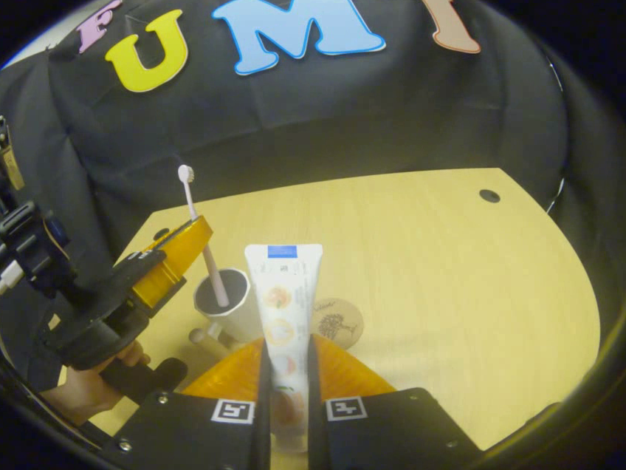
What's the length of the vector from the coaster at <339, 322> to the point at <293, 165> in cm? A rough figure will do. about 46 centimeters
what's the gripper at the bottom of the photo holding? it's holding a white tube with a blue patch at its end between its jaws.
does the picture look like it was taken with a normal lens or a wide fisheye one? it looks like a wide fisheye lens, with curved edges and dark corners.
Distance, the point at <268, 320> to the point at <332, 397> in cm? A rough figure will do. about 6 centimeters
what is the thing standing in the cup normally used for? it's a toothbrush, so it's normally used for cleaning teeth.
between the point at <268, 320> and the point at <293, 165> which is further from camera the point at <293, 165>
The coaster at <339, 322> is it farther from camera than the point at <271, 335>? yes
